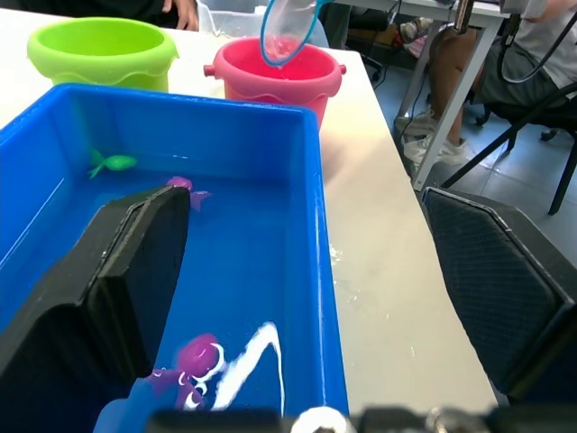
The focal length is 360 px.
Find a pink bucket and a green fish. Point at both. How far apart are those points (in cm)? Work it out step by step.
Pink bucket: pixel (245, 77), depth: about 27.7 cm
Green fish: pixel (117, 162), depth: about 27.9 cm
Offset in the image plane: about 12.2 cm
Depth offset = 27.9 - 27.7 = 0.2 cm
Distance = sqrt(offset in the image plane^2 + depth offset^2) = sqrt(12.2^2 + 0.2^2) = 12.2 cm
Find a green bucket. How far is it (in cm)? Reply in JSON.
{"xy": [59, 54], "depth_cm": 26.2}
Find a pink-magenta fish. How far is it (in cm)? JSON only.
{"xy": [196, 196], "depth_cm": 27.0}
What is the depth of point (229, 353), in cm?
17.9
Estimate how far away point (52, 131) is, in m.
0.237
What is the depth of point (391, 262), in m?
0.260
